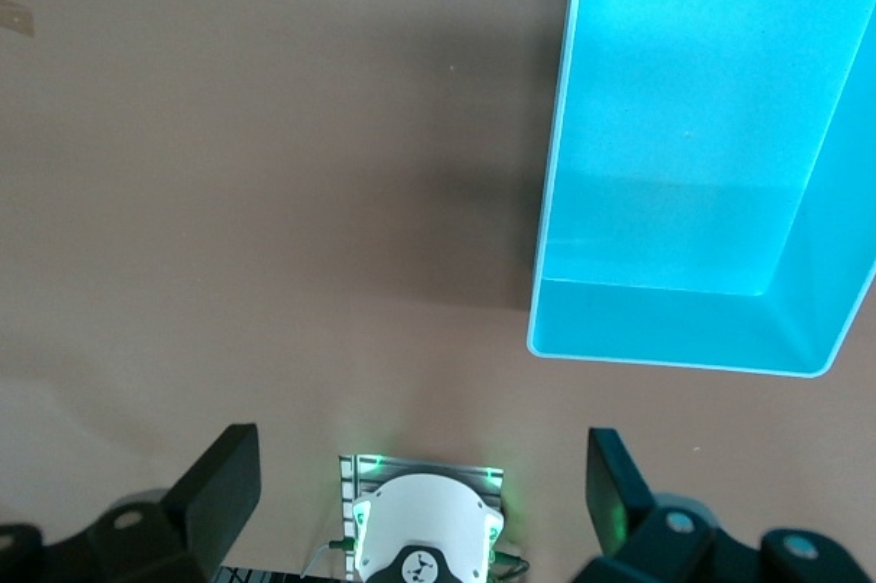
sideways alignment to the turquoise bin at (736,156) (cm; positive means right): 24.0
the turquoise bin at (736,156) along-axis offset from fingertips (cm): 30.9
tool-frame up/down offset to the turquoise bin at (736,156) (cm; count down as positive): -9.3
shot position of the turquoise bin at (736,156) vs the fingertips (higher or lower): higher
